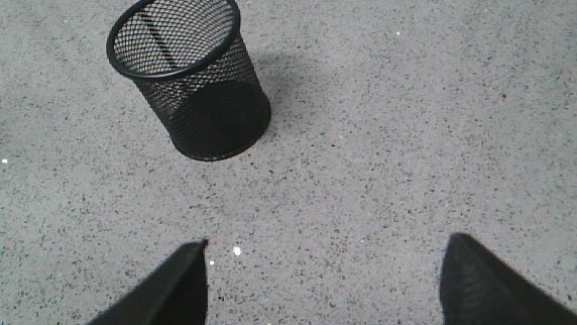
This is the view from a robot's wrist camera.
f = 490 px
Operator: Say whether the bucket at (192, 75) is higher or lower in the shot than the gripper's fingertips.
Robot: Higher
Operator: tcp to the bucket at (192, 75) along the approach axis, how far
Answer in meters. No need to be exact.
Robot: 0.20 m
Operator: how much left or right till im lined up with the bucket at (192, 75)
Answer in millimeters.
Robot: Left by 80 mm
